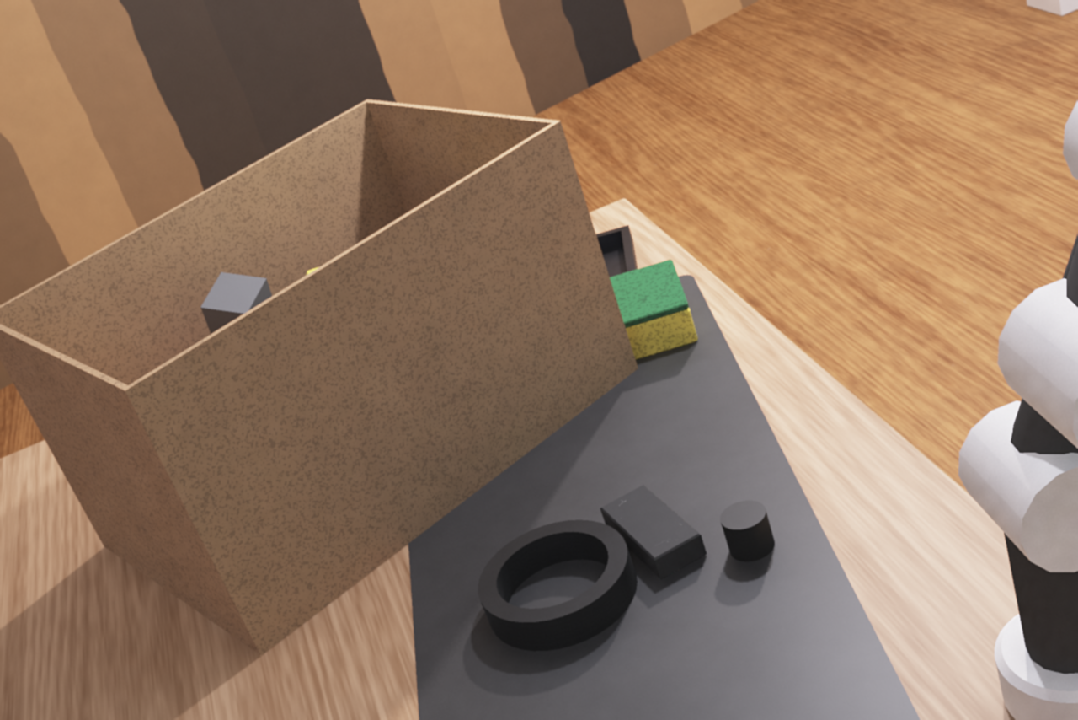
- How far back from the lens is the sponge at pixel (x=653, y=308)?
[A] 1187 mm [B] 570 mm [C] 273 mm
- [A] 1187 mm
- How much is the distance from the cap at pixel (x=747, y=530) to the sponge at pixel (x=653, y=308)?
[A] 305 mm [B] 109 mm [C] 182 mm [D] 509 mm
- [A] 305 mm
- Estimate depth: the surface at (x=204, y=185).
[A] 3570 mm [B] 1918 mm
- [A] 3570 mm
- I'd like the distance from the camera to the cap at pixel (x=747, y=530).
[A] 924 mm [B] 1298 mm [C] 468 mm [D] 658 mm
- [A] 924 mm
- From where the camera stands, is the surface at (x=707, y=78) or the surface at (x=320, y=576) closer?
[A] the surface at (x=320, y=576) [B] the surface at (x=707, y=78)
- [A] the surface at (x=320, y=576)
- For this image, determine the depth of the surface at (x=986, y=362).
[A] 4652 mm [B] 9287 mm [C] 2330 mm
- [C] 2330 mm
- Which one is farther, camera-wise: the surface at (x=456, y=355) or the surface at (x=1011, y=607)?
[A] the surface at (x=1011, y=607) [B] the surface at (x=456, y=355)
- [B] the surface at (x=456, y=355)
